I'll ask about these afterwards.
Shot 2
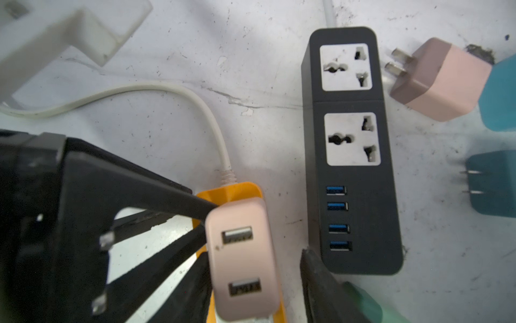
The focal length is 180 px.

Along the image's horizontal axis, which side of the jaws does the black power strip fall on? Right.
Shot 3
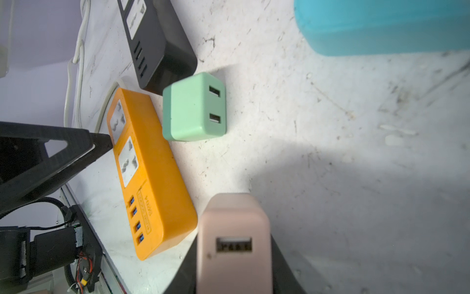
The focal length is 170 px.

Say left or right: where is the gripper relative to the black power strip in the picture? Right.
